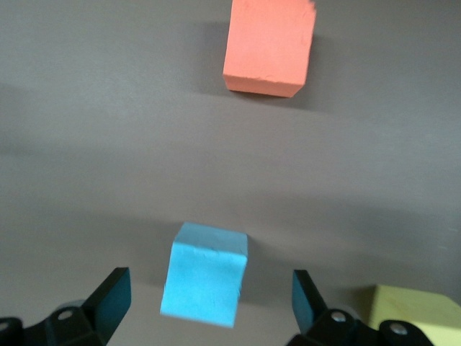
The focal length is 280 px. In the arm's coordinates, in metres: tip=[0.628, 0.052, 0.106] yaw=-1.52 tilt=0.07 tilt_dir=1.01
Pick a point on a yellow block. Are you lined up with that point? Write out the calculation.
Yellow block: pixel (413, 313)
Spot straight below the gripper: (223, 238)
Gap right in the image ~ 0.157 m
Gap up in the image ~ -0.064 m
Image right, in the arm's axes = (cos(yaw), sin(yaw)) = (cos(-1.52), sin(-1.52)) = (0.051, -0.999)
Image up, in the arm's axes = (-sin(yaw), cos(yaw)) = (0.999, 0.051)
Move = gap right * image right + gap up * image up = 0.157 * (0.051, -0.999) + (-0.064) * (0.999, 0.051) = (-0.056, -0.160) m
Goal = tip + move = (0.628, 0.052) + (-0.056, -0.160) = (0.572, -0.108) m
Length of the move = sqrt((-0.056)**2 + (-0.160)**2) = 0.170 m
Lined up (within 0.02 m)? 0.170 >= 0.02, so no
